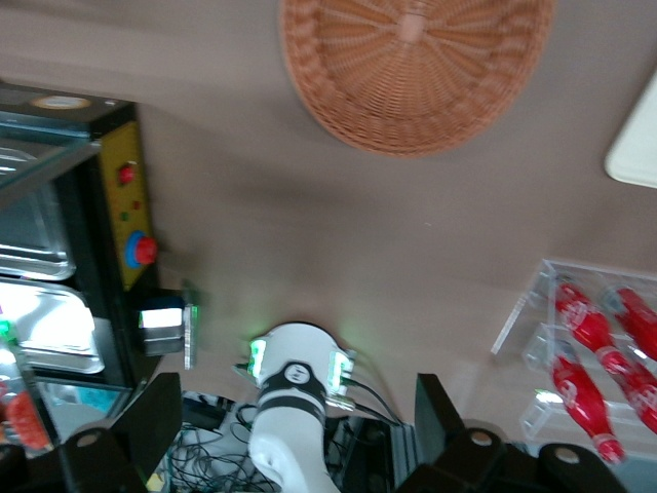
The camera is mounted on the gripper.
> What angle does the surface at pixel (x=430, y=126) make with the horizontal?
51°
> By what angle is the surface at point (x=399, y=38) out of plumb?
89°
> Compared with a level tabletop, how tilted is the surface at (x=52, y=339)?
1°
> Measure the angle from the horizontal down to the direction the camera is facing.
58°
